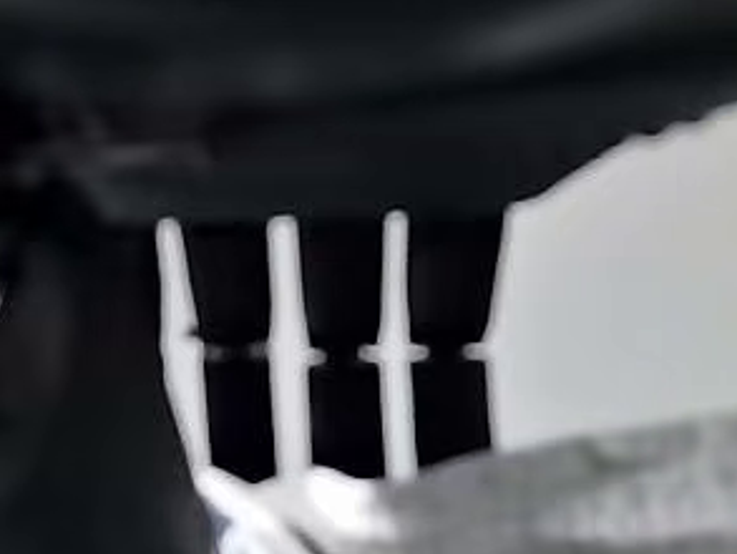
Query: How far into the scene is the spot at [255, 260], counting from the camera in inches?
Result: Approximately 4.8 in.
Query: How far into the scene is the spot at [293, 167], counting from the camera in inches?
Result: Approximately 2.6 in.
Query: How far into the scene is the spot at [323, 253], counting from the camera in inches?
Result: Approximately 4.5 in.
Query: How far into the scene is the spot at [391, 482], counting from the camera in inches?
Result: Approximately 4.2 in.
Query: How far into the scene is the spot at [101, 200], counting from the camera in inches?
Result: Approximately 2.4 in.
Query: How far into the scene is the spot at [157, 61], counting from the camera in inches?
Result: Approximately 2.0 in.
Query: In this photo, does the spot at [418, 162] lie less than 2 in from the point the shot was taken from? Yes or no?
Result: No.
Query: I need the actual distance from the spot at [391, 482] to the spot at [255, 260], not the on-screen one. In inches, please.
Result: Approximately 1.6 in.
